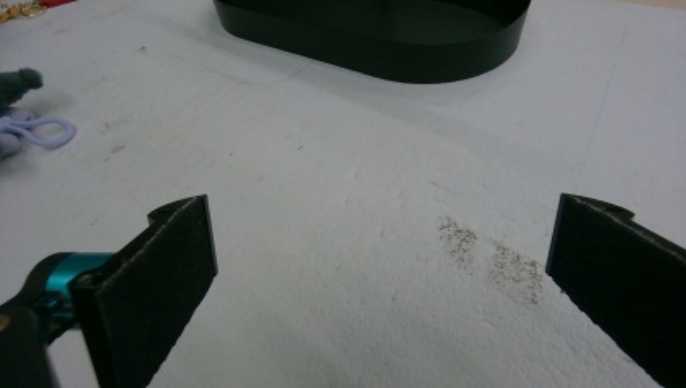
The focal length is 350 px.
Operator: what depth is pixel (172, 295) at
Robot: 0.07 m
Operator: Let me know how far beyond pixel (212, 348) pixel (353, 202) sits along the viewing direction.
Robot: 0.04 m
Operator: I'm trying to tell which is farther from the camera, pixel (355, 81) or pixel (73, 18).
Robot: pixel (73, 18)
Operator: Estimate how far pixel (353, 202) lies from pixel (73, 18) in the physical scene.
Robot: 0.43 m
